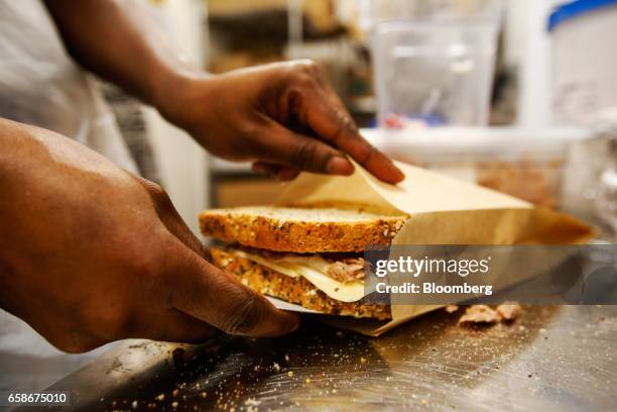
* **range to the toasted sandwich at [302, 252] (centimetres):** 36
* **distance from camera to the slice of multigrain bread at [300, 228] (centimetres):** 35
* **the toasted sandwich at [302, 252]–the slice of multigrain bread at [300, 228] distance (centimetres):** 2
* **the spot at pixel [425, 280] distance from the melted cheese at [310, 274] (centimetres):** 6
* **distance from camera to the spot at pixel [89, 34] (centimetres):** 49
* **d(the spot at pixel [332, 116], the spot at pixel [89, 34]) (centimetres):** 21
* **viewer distance to the melted cheese at [310, 274] (centimetres):** 34
* **the spot at pixel [85, 302] z-depth (centimetres):** 26
